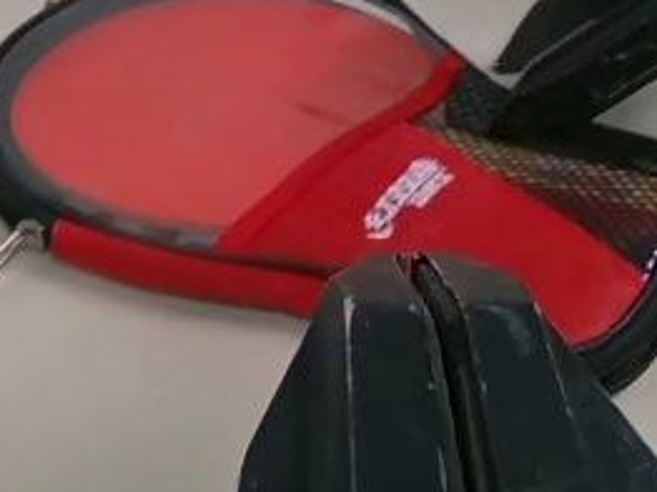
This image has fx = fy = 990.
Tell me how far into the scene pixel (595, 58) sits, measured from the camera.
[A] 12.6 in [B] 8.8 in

[A]

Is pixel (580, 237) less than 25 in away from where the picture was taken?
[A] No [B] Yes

[B]

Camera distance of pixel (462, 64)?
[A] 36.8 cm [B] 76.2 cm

[A]

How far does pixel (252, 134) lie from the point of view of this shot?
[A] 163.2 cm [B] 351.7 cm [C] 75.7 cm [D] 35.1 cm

[D]

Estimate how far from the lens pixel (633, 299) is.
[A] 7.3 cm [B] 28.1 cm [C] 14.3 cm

[B]

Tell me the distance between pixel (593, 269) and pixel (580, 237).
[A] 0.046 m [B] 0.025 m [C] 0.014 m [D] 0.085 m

[C]

